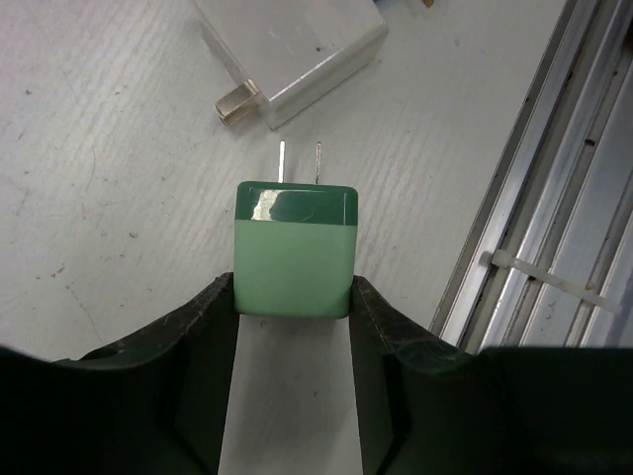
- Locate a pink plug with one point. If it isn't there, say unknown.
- unknown
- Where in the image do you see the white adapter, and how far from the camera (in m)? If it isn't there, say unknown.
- (297, 45), 0.142 m
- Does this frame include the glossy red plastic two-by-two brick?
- No.
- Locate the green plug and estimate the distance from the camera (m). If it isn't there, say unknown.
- (294, 252), 0.130 m
